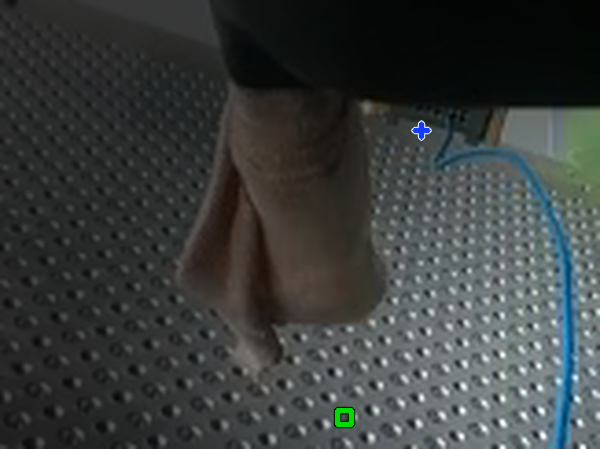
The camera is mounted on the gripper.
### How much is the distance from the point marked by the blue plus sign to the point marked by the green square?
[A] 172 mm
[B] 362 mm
B

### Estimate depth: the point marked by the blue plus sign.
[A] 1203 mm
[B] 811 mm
B

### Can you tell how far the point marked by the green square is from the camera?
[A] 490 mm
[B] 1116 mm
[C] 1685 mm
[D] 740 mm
A

